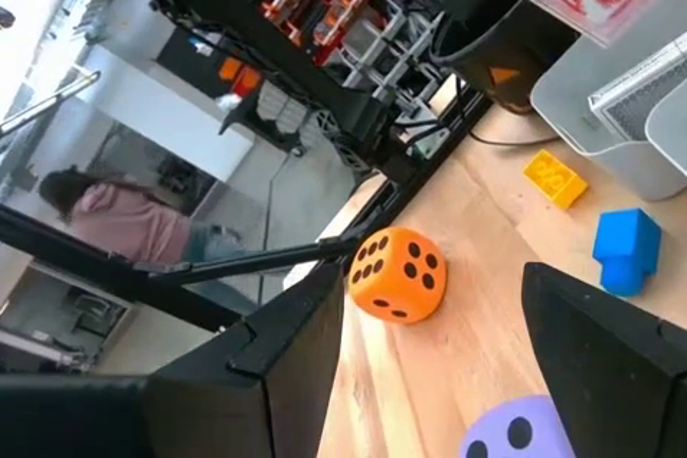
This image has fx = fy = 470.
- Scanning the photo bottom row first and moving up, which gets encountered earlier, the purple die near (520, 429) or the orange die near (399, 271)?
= the purple die
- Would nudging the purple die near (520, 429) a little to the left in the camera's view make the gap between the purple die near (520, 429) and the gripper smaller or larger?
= smaller
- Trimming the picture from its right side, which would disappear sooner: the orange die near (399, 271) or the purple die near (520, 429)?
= the purple die
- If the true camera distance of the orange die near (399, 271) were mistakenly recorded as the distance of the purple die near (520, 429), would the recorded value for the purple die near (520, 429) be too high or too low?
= too high
